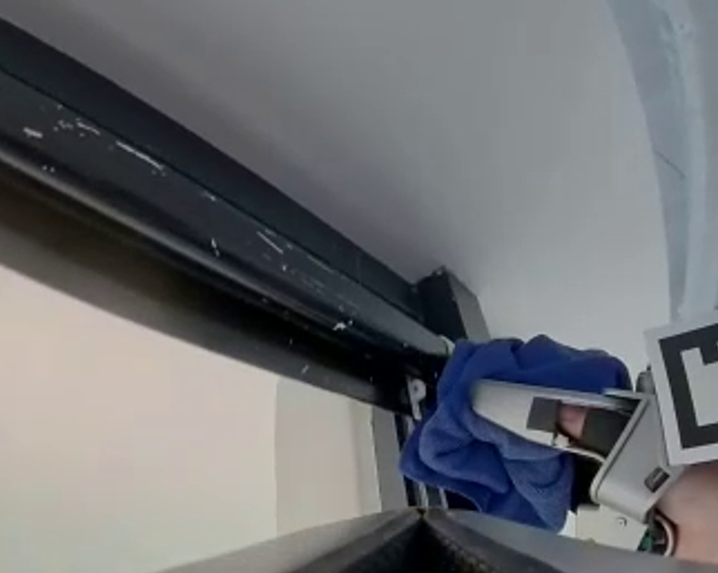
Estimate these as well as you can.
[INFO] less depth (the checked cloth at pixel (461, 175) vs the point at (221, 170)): No checked cloth in view
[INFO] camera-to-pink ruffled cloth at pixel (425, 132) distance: No pink ruffled cloth in this image
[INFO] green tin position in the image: No green tin visible
